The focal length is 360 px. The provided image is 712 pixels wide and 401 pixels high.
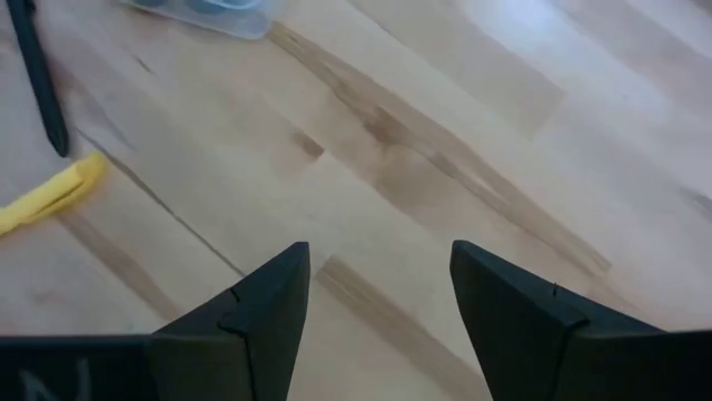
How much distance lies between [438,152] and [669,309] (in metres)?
0.164

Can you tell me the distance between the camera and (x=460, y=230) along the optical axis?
0.214 meters

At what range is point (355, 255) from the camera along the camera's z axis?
208 mm

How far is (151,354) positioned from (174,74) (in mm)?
231

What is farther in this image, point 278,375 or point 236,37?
point 236,37

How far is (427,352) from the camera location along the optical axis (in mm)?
200

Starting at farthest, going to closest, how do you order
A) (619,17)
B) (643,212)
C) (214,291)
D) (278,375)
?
(619,17) > (643,212) > (214,291) > (278,375)

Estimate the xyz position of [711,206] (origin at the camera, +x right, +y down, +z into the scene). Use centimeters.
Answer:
(22.4, 0.4, 22.5)

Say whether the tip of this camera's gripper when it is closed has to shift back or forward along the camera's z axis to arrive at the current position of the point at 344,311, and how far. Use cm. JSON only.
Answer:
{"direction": "forward", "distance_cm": 9.3}

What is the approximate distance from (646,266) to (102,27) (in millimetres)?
367

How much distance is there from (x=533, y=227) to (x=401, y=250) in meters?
0.082

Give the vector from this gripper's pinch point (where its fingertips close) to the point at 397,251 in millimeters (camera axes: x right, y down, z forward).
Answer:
(15, 10, 101)

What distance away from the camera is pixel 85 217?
0.669 feet

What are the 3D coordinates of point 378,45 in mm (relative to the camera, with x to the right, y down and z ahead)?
(16, -101, 234)

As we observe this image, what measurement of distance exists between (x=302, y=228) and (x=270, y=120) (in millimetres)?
69

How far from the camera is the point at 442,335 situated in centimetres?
20.2

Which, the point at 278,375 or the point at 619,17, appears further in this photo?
the point at 619,17

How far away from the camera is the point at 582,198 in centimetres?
22.2

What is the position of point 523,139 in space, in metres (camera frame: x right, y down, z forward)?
(0.106, -0.039, 0.227)

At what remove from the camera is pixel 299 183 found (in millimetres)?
214

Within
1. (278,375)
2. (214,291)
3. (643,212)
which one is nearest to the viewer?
(278,375)

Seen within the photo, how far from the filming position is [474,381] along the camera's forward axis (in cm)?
19.9

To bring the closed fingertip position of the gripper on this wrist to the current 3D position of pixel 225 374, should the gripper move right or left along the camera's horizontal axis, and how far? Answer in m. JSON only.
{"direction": "left", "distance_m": 0.028}

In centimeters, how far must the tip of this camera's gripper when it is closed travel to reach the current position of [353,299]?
10.2

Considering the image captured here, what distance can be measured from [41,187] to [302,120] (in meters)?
0.149

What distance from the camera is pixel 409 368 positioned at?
0.651ft

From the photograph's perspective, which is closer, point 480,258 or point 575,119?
point 480,258
